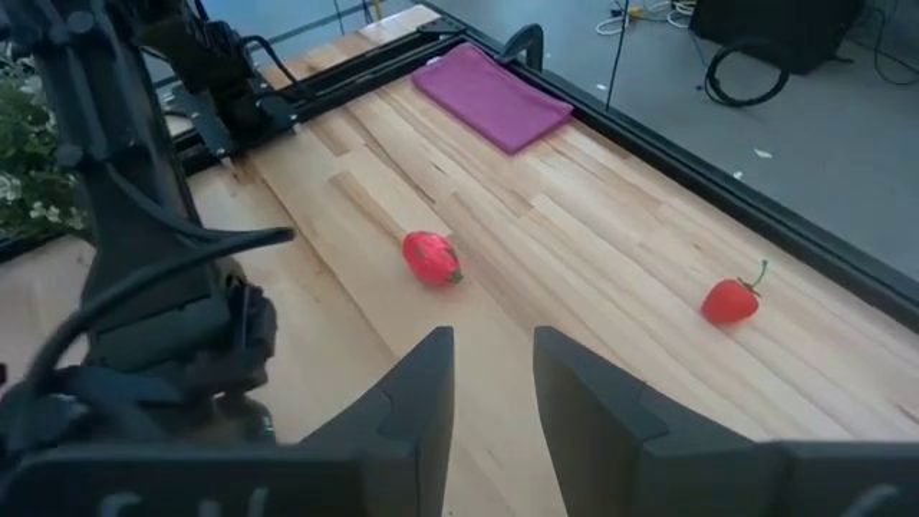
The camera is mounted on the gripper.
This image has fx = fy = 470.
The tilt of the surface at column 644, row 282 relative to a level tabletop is 0 deg.
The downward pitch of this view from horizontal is 53 deg.
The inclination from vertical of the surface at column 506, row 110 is 87 deg.
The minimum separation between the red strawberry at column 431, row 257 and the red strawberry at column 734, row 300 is 23.5 centimetres.
